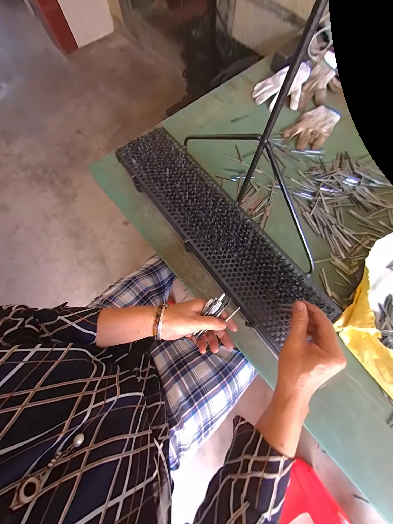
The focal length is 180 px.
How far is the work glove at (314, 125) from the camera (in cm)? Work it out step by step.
Endpoints: (328, 108), (295, 148)
Physical size ≈ 16.0 cm
Size in the image = sqrt((328 - 295)^2 + (148 - 108)^2) = 52 px
Distance = focal length * physical size / size in the image = 180 * 16.0 / 52 = 55.4 cm
